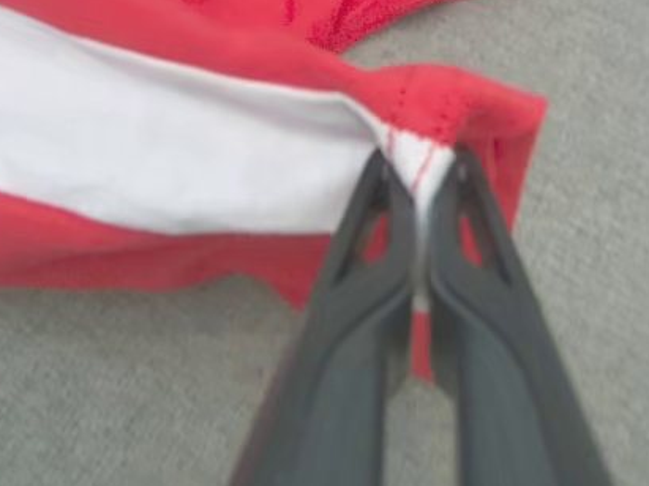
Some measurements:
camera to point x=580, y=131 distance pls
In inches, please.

9.0 inches.

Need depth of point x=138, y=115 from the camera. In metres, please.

That's 0.130 metres.

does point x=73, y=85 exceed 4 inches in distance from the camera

Yes.

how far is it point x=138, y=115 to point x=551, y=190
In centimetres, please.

Just about 13.4 centimetres.

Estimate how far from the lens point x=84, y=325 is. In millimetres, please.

Somewhere near 231 millimetres.

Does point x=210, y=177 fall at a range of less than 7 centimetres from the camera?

No.

